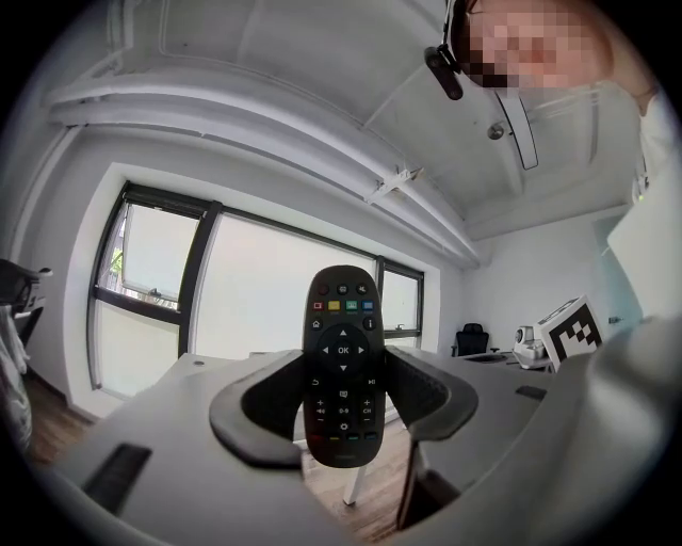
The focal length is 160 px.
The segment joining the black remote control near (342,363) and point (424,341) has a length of 7.7 feet.
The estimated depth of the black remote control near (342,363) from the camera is 0.3 feet.
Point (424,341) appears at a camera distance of 6.4 feet.
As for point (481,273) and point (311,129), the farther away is point (481,273).
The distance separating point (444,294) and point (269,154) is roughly 8.2 feet.
